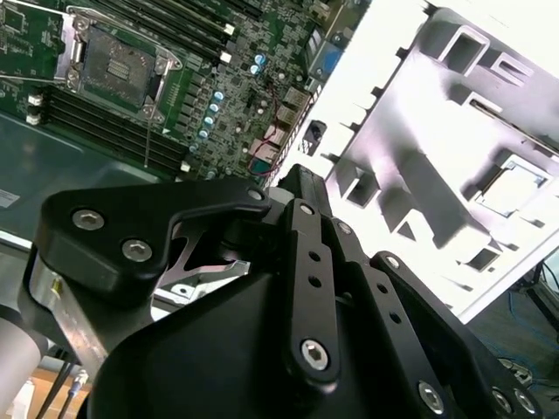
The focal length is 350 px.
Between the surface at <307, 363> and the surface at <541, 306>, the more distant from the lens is the surface at <541, 306>.
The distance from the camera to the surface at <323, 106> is 17.5cm.
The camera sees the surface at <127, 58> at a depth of 30.6cm.
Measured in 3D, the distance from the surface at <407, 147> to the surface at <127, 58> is 28.2cm.
